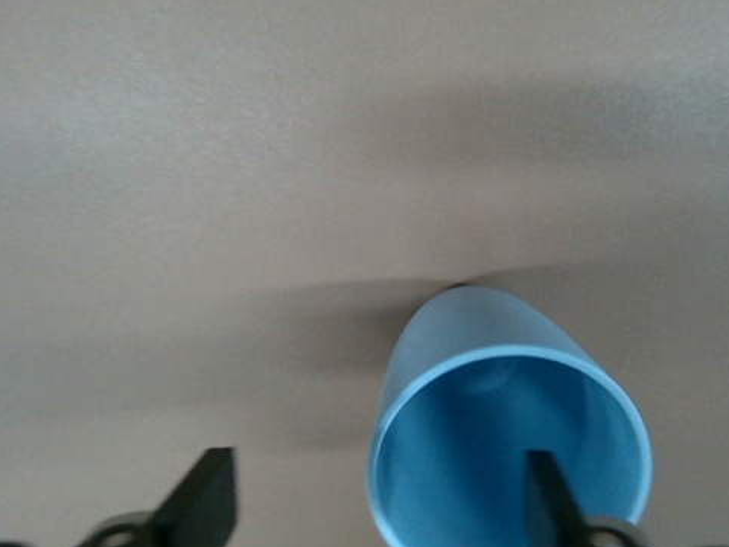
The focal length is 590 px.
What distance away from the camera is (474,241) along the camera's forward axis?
9.38 inches

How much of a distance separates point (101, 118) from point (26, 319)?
3.51 inches

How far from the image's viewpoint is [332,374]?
0.835 feet

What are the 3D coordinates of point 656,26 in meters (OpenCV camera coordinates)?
(0.112, -0.095, 0.215)

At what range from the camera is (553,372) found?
225mm

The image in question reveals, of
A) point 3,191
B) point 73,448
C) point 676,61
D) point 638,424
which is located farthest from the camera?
point 73,448

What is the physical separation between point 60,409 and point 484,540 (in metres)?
0.189

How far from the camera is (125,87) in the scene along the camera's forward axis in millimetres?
229

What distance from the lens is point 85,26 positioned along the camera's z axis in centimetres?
22.4

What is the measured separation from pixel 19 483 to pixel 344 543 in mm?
146

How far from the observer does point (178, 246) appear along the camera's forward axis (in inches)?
9.57

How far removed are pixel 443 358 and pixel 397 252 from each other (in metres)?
0.097

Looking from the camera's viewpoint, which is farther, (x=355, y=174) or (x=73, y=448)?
(x=73, y=448)

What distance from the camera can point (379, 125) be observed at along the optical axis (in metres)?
0.229

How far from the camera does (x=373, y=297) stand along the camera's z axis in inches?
9.67

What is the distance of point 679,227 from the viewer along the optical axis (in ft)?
0.767

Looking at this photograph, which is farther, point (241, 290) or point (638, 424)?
point (241, 290)

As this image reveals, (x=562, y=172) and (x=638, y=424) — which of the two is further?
(x=562, y=172)

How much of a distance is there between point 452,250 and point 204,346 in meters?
0.111

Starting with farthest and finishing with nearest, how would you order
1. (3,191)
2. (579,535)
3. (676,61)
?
1. (3,191)
2. (676,61)
3. (579,535)

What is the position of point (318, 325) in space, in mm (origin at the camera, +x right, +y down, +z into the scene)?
(-18, 22, 249)

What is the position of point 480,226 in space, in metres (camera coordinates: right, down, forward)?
(0.047, -0.019, 0.237)

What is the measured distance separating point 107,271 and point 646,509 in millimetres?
262
